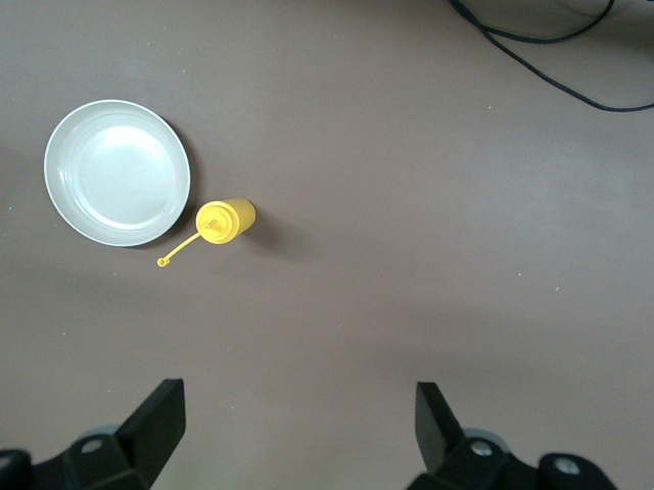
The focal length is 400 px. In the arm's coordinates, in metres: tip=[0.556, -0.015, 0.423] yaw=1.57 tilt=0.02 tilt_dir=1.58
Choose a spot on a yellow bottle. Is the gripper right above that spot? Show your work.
Yellow bottle: pixel (226, 222)
Spot straight below the gripper: (314, 254)
Offset right in the picture ≈ -0.093 m
Offset up in the picture ≈ 0.057 m
Picture right, in the arm's axes = (cos(yaw), sin(yaw)) = (cos(1.57), sin(1.57)) = (0.001, 1.000)
Picture up, in the arm's axes = (-sin(yaw), cos(yaw)) = (-1.000, 0.001)
Move = offset right · picture right + offset up · picture up = -0.093 · (0.001, 1.000) + 0.057 · (-1.000, 0.001) = (-0.057, -0.093) m
Goal = tip + move = (0.556, -0.015) + (-0.057, -0.093) = (0.499, -0.108) m
Length of the move = √((-0.057)² + (-0.093)²) = 0.109 m
Lined up (within 0.02 m)? 0.109 ≥ 0.02, so no
